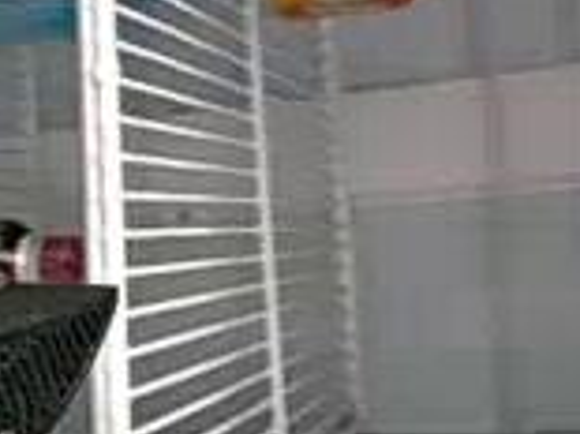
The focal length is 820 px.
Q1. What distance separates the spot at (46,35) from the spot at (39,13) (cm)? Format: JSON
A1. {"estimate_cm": 2.4}

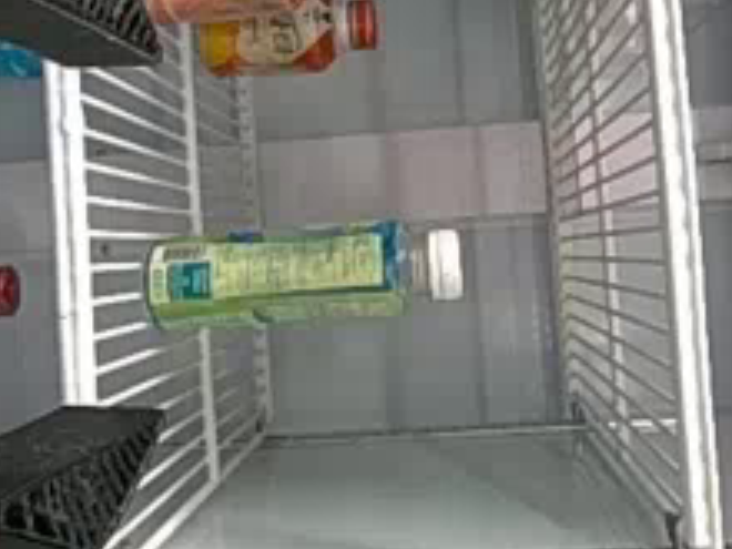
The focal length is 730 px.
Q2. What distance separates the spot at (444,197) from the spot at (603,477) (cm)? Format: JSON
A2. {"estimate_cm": 28.3}

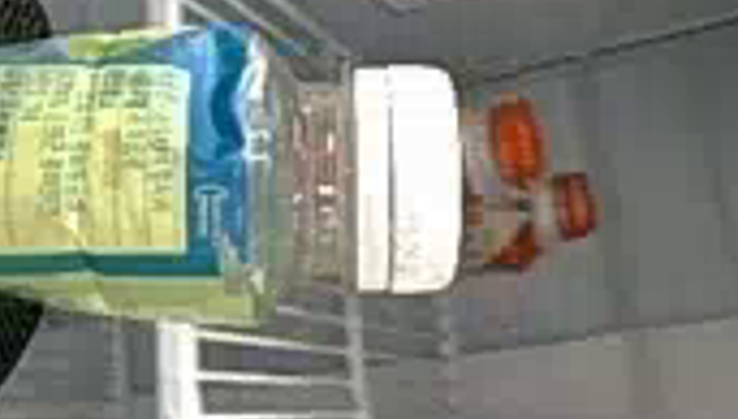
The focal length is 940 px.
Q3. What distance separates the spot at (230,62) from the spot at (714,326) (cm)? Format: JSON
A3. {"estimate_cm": 53.1}

